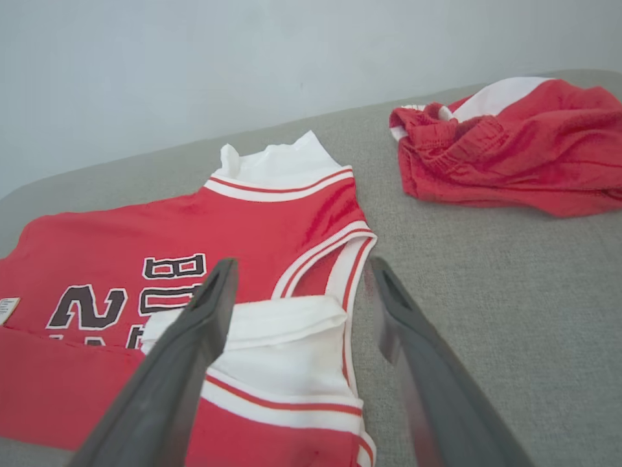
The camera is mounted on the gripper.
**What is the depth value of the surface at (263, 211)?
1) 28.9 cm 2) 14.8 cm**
1) 28.9 cm

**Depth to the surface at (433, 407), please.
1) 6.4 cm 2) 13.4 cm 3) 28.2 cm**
1) 6.4 cm

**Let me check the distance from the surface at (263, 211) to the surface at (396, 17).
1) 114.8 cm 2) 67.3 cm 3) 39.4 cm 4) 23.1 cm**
3) 39.4 cm

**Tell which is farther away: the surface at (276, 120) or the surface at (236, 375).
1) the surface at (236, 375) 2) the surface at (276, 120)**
2) the surface at (276, 120)

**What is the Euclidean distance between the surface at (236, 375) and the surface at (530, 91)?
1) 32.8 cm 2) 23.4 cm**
1) 32.8 cm

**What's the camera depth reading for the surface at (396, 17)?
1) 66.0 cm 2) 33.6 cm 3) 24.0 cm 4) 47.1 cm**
4) 47.1 cm

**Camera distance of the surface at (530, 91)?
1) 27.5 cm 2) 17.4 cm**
1) 27.5 cm

